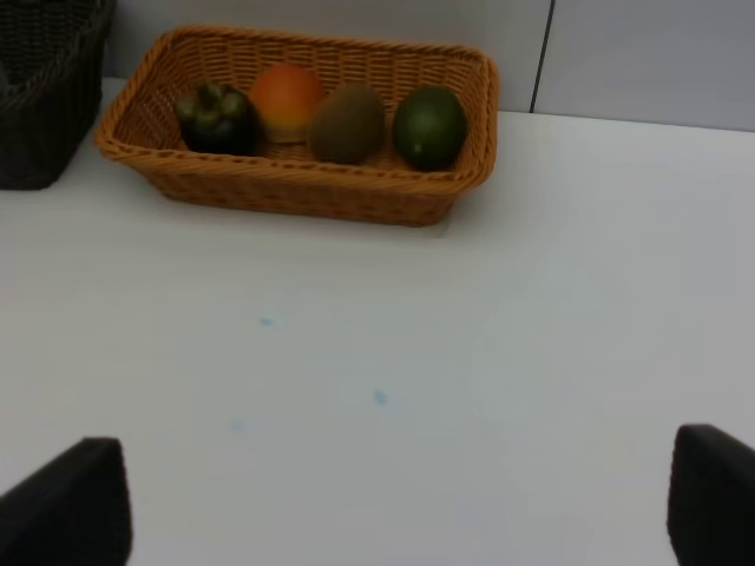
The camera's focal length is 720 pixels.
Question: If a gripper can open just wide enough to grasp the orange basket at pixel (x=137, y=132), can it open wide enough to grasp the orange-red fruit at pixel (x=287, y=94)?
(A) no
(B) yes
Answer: (B) yes

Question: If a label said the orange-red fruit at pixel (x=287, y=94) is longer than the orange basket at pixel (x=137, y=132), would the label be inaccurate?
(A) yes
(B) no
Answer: (A) yes

